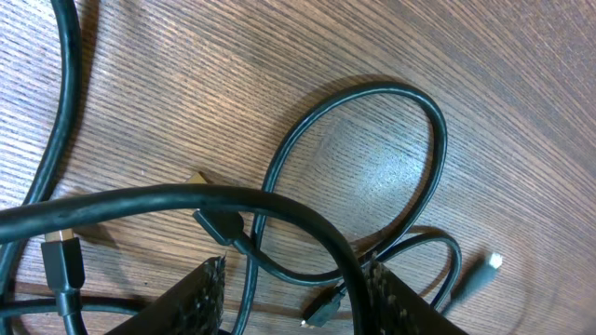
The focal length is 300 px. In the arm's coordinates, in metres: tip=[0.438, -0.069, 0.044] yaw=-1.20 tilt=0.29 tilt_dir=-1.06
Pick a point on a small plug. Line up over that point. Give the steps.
Small plug: at (325, 305)
Spot straight below the gripper: (265, 196)
Gap right in the picture ≈ 0.036 m
Gap up in the picture ≈ -0.082 m
Picture right, in the arm's axes = (cos(yaw), sin(yaw)) = (cos(-1.20), sin(-1.20)) = (0.362, -0.932)
Picture up, in the arm's axes = (-sin(yaw), cos(yaw)) = (0.932, 0.362)
Move = gap right × picture right + gap up × picture up = 0.036 × (0.362, -0.932) + (-0.082) × (0.932, 0.362) = (-0.063, -0.063) m
Goal = tip + move = (0.438, -0.069) + (-0.063, -0.063) = (0.375, -0.132) m
Distance to move = √((-0.063)² + (-0.063)²) = 0.089 m
Lined up before the move (within 0.02 m)? 0.089 ≥ 0.02, so no
